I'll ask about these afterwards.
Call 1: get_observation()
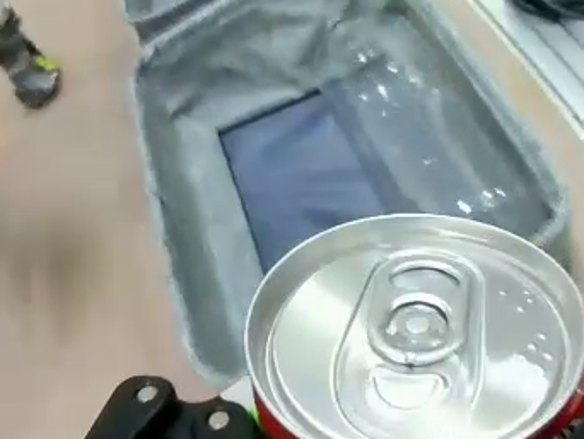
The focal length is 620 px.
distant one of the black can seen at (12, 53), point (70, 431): the black can seen at (12, 53)
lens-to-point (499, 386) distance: 9 centimeters
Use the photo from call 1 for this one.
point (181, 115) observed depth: 50 centimeters
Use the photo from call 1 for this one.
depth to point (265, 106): 50 centimeters
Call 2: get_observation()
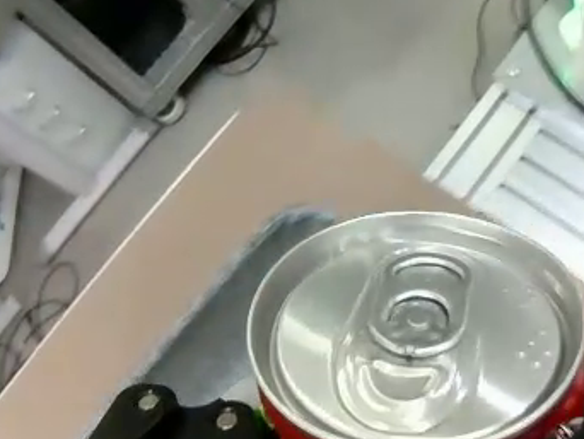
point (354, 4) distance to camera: 145 centimeters
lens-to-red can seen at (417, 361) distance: 10 centimeters
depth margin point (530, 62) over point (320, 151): 10 centimeters
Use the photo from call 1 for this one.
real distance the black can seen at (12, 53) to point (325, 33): 34 centimeters
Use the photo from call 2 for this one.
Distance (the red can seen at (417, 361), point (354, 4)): 146 centimeters
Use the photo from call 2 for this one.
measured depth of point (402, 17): 138 centimeters
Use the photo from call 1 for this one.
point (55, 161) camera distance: 59 centimeters
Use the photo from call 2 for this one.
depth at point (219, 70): 154 centimeters
